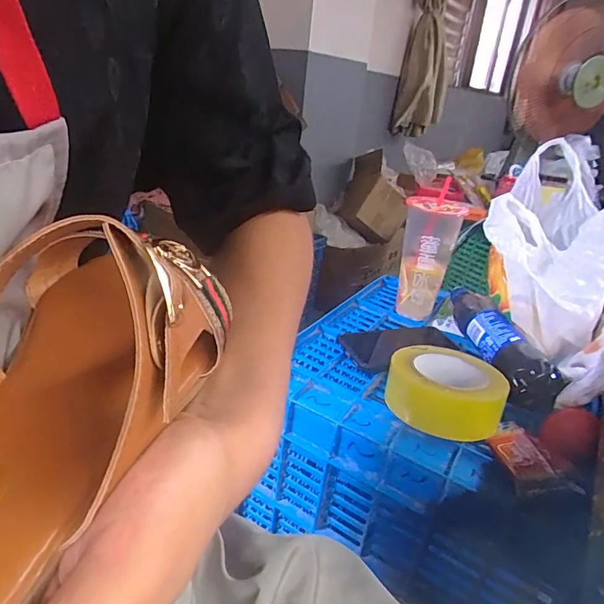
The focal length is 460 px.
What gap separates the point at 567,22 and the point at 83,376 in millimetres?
1646

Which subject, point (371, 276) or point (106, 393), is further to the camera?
point (371, 276)

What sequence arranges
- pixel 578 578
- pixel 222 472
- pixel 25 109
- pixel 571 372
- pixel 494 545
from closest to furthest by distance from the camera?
pixel 25 109 → pixel 222 472 → pixel 578 578 → pixel 494 545 → pixel 571 372

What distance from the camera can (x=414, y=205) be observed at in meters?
0.688

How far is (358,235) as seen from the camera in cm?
232.8

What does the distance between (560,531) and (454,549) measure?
0.104 metres

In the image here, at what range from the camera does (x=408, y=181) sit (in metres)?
2.716

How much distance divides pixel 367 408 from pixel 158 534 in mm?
396

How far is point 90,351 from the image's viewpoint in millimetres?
195

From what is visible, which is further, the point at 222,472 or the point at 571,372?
the point at 571,372

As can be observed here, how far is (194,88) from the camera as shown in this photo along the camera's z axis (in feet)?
0.771

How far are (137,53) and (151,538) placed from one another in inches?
7.15

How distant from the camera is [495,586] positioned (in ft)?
1.414

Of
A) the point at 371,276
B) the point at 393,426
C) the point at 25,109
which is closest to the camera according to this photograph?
the point at 25,109

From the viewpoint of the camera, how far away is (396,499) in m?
0.466

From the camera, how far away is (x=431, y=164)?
1542 mm

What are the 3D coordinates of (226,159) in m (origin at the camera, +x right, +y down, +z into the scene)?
(-0.045, -0.084, 0.273)

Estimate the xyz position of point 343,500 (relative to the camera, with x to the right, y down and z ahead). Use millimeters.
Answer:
(46, 220, 509)

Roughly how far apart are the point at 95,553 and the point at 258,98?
0.224m

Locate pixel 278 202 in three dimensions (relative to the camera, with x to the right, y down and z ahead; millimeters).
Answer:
(-16, -66, 305)

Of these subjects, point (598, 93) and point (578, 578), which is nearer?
point (578, 578)

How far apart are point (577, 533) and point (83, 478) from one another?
0.390 m

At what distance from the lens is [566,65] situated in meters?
1.399
